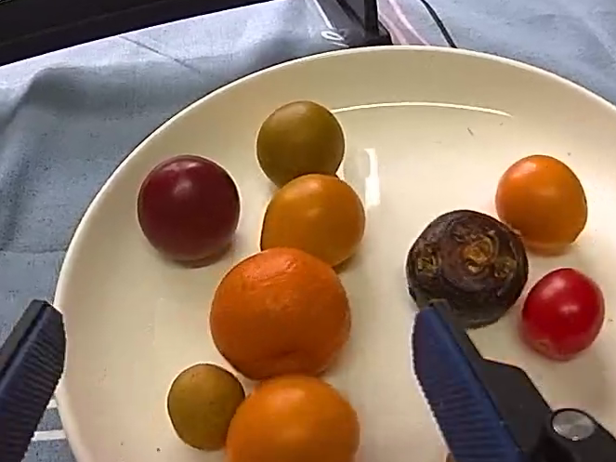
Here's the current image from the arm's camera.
Between the dark red fruit located at (186, 201) and the red tomato located at (562, 314), which one is actually smaller?
(A) the red tomato
(B) the dark red fruit
(A) the red tomato
Against the red tomato located at (562, 314), is the dark red fruit located at (186, 201) positioned right or left in this shot?
(A) left
(B) right
(A) left
the spot where the dark wrinkled fruit located at (469, 259) is: what camera-relative move (left/right, up/down, forward/back) gets the red tomato located at (562, 314) there?
(A) 3 cm to the right; 2 cm up; 2 cm forward
(B) 3 cm to the left; 2 cm up; 2 cm forward
(B) 3 cm to the left; 2 cm up; 2 cm forward
Seen from the wrist camera, is moving the orange located at (279, 314) toward the dark wrinkled fruit located at (469, 259) a move to the right or to the left?
(A) right
(B) left
(A) right
Considering only the image's vertical axis, to reach the orange located at (279, 314), which way does the dark red fruit located at (186, 201) need to move?
(A) up
(B) down
(B) down
